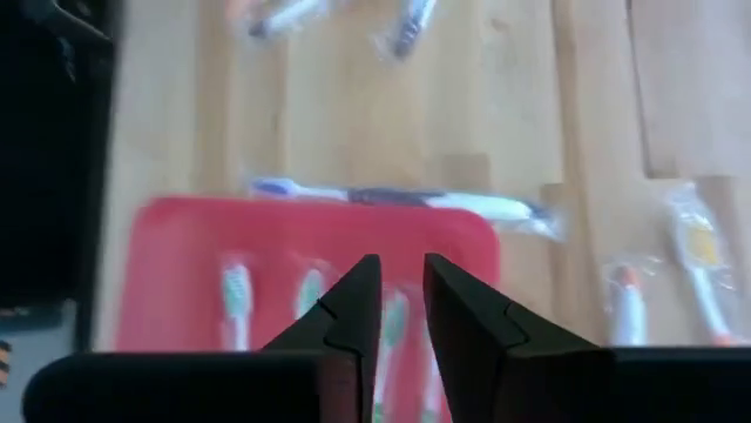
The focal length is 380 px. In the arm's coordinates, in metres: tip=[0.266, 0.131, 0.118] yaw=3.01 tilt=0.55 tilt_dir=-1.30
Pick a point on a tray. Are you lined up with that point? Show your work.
Tray: at (272, 291)
Where the gripper would land: (440, 268)
Offset right in the image ≈ -0.106 m
Offset up in the image ≈ -0.016 m
Image right, in the arm's axes = (cos(yaw), sin(yaw)) = (cos(3.01), sin(3.01)) = (-0.991, 0.131)
Image up, in the arm's axes = (-sin(yaw), cos(yaw)) = (-0.131, -0.991)
Move = offset right × image right + offset up × image up = -0.106 × (-0.991, 0.131) + (-0.016) × (-0.131, -0.991) = (0.107, 0.002) m
Target = tip + move = (0.266, 0.131) + (0.107, 0.002) = (0.373, 0.133) m
Length of the move = √(0.107² + 0.002²) = 0.107 m
Lined up (within 0.02 m)? 0.107 ≥ 0.02, so no
